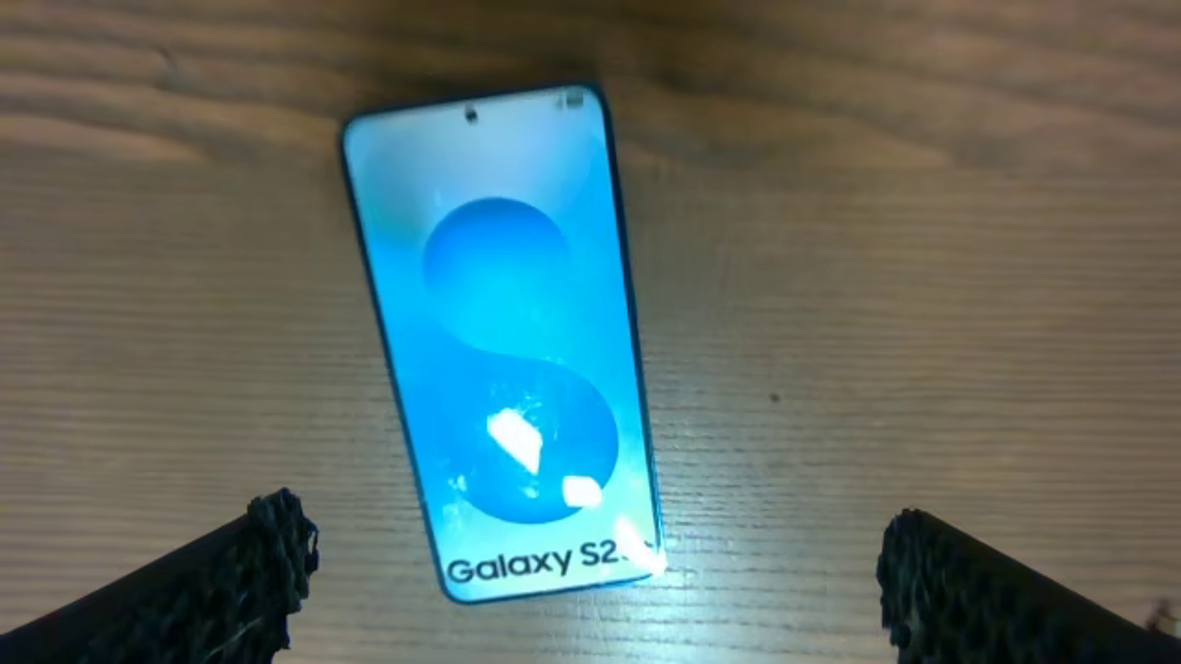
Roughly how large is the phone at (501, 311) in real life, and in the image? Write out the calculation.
Physical size ≈ 15.4 cm
Endpoints: (471, 99), (541, 592)
Size in pixels = √((541 − 471)² + (592 − 99)²) = 498 px
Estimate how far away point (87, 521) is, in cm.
19.4
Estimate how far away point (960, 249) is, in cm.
18.6
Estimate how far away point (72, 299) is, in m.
0.18
